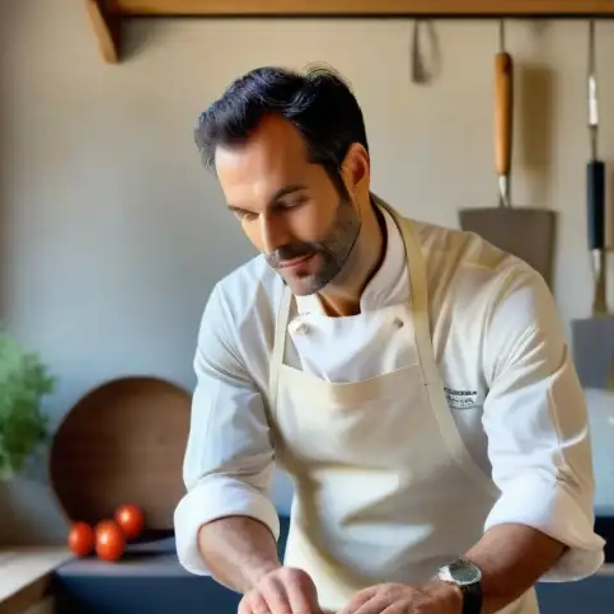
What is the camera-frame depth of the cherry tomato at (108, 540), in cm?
311.9
